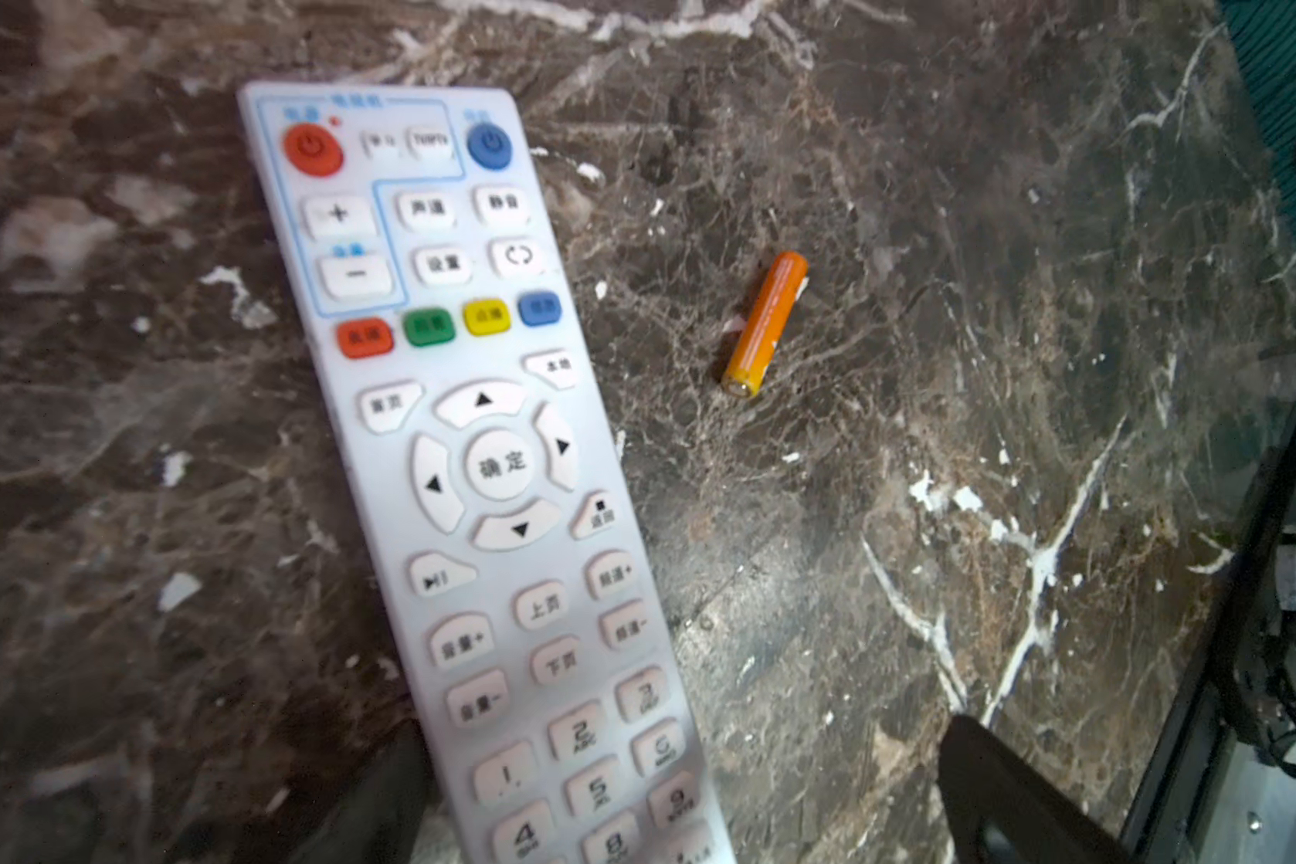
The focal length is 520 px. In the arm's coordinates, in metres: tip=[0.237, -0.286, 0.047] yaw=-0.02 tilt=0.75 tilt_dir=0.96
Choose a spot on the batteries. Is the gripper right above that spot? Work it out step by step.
Batteries: at (763, 325)
Going straight down, the gripper lands at: (633, 714)
Gap right in the image ~ 0.039 m
Gap up in the image ~ 0.088 m
Image right, in the arm's axes = (cos(yaw), sin(yaw)) = (cos(-0.02), sin(-0.02)) = (1.000, -0.020)
Image up, in the arm's axes = (-sin(yaw), cos(yaw)) = (0.020, 1.000)
Move = gap right * image right + gap up * image up = 0.039 * (1.000, -0.020) + 0.088 * (0.020, 1.000) = (0.041, 0.087) m
New position = tip + move = (0.237, -0.286) + (0.041, 0.087) = (0.278, -0.199) m
Length of the move = sqrt(0.041**2 + 0.087**2) = 0.096 m
Lined up (within 0.02 m)? 0.096 >= 0.02, so no
